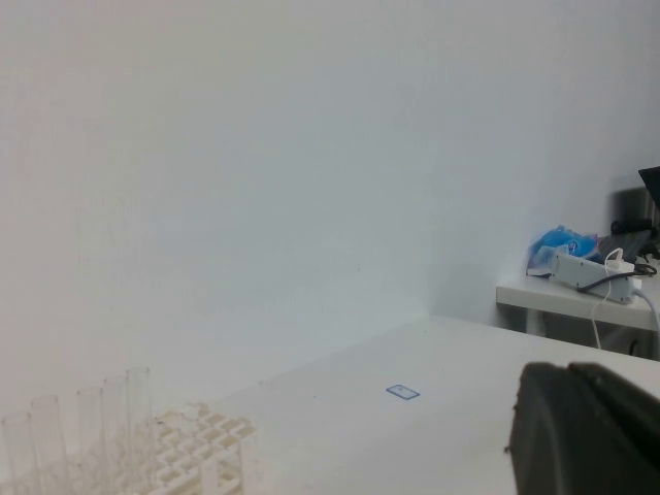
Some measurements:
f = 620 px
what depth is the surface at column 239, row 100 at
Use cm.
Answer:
51.3 cm
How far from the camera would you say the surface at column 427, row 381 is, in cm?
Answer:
60.6 cm
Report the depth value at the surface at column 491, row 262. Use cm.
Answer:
80.0 cm
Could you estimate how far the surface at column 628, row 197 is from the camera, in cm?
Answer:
100.0 cm
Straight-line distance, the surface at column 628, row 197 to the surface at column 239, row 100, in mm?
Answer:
737 mm
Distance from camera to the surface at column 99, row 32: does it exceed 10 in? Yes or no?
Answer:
yes
